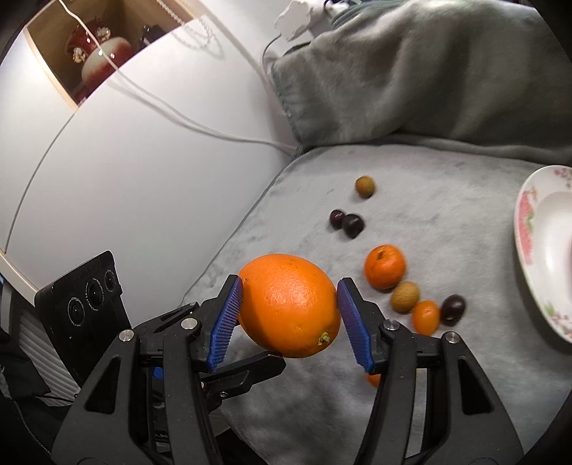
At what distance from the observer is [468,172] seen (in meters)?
0.19

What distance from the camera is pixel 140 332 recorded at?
0.14 metres

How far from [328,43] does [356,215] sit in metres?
0.24

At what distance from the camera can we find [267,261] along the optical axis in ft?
0.43

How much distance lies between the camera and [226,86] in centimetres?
34.5

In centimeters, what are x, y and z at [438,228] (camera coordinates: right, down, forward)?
(15.4, 0.3, 18.7)

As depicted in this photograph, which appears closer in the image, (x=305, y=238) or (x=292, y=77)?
(x=305, y=238)

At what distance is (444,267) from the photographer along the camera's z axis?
6.37 inches

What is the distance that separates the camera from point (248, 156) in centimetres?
41.1

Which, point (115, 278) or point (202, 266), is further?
point (202, 266)

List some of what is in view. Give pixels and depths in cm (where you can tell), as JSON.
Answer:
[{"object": "tan fruit", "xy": [405, 297], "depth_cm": 15.5}, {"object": "grey blanket", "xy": [447, 221], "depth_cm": 18.4}, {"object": "flowered plate", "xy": [528, 229]}, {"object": "kumquat", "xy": [425, 316], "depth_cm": 13.6}, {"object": "big orange", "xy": [289, 304], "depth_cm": 10.6}]

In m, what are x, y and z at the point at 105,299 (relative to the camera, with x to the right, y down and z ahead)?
(-0.138, 0.056, 0.117)

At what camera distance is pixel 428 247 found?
0.602ft

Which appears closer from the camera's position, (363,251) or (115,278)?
(115,278)

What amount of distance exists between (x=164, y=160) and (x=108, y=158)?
0.10m

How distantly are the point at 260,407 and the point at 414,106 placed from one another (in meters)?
0.40

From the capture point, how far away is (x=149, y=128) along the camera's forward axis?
28.5 cm

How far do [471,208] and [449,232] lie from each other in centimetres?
4.1
